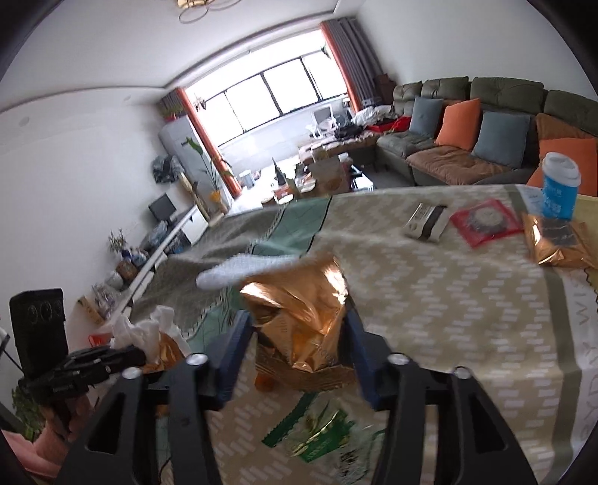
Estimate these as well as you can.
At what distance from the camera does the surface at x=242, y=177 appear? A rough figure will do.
3655 mm
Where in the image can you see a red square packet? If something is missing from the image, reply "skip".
x=486, y=222
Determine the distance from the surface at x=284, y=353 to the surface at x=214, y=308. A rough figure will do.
173 mm
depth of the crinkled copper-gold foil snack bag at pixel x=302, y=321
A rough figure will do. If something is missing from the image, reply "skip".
109 mm
